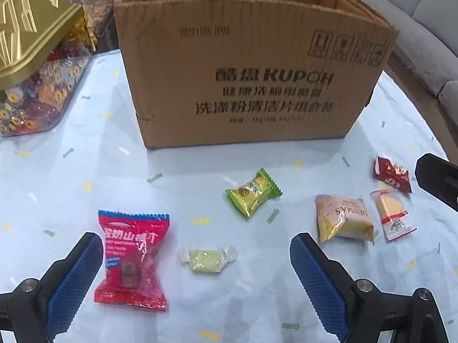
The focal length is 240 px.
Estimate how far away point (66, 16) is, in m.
0.26
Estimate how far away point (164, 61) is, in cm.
15.9
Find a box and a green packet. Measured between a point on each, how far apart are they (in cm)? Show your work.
Box: pixel (231, 54), depth ≈ 15.8 cm
Green packet: pixel (246, 198), depth ≈ 20.3 cm
Offset across the image ≈ 10.7 cm
Depth offset = 20.3 - 15.8 = 4.5 cm
Straight-line distance = √(offset across the image² + depth offset²) = √(10.7² + 4.5²) = 11.6 cm
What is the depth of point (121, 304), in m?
0.15
